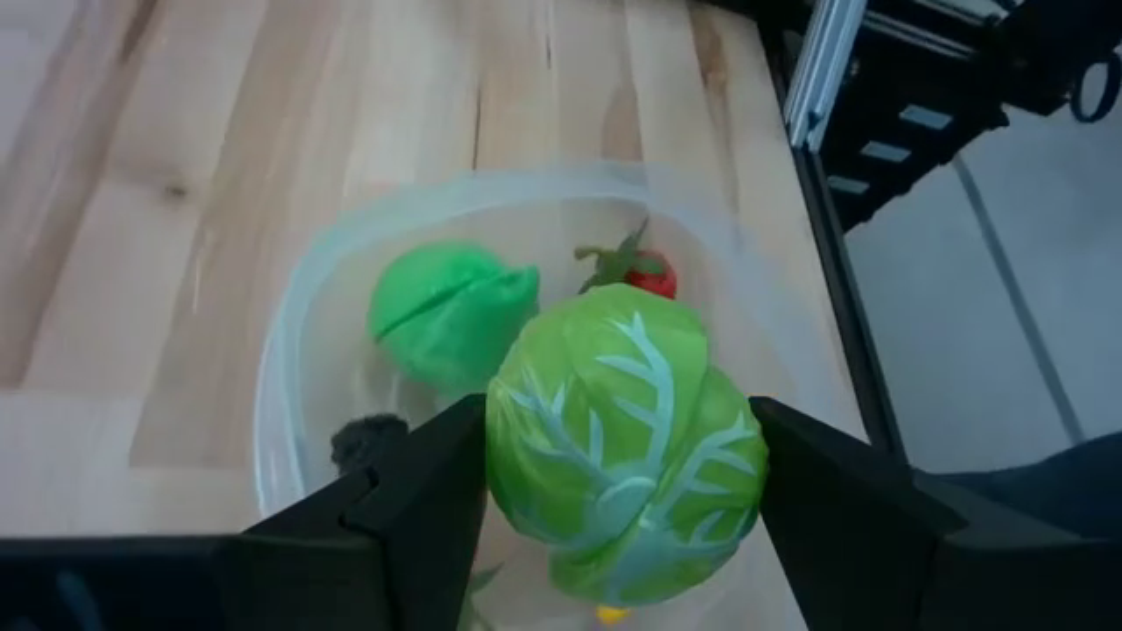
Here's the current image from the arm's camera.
1. What's the minimum gripper opening that fits around the green cabbage-like ball? Reply in plain English.
I'd put it at 4.4 cm.
2. From where this photo was taken, how far away is the tupperware? Reply in plain English.
It's roughly 21.7 cm from the lens.
3. Checking: how far is the green cabbage-like ball from my camera right now? Reply in plain English.
Approximately 8.6 cm.
